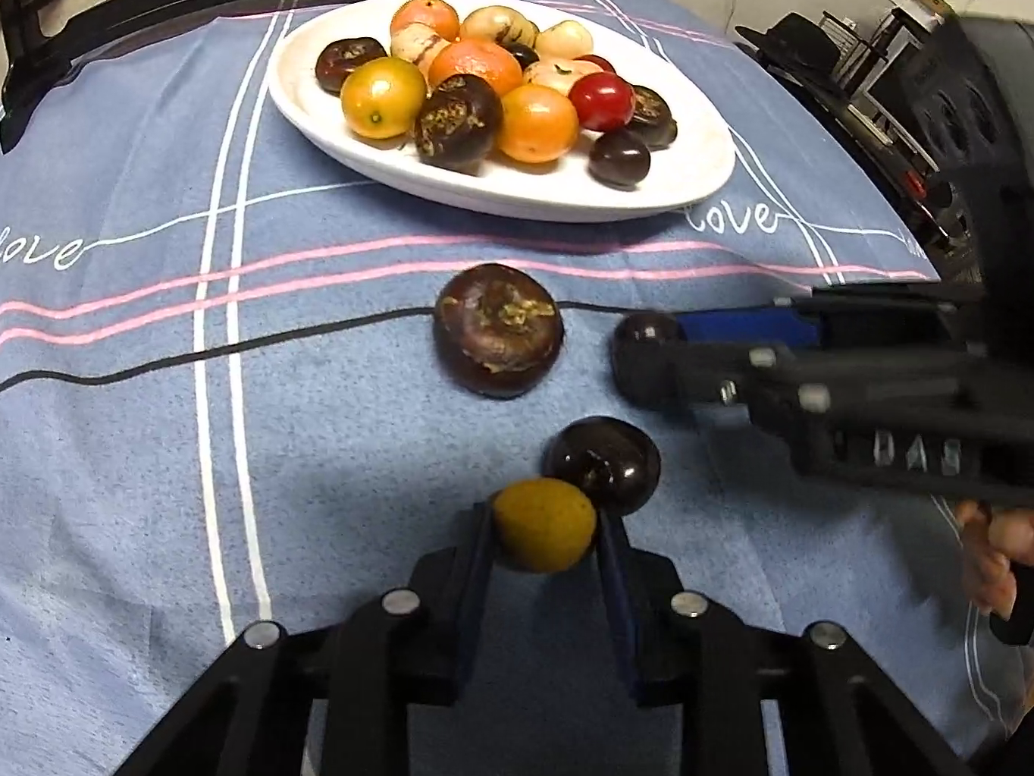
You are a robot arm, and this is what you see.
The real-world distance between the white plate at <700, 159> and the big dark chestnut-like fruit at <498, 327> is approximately 0.17 m.
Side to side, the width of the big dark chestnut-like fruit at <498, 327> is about 0.04 m.
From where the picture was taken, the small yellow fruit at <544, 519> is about 0.11 m away.
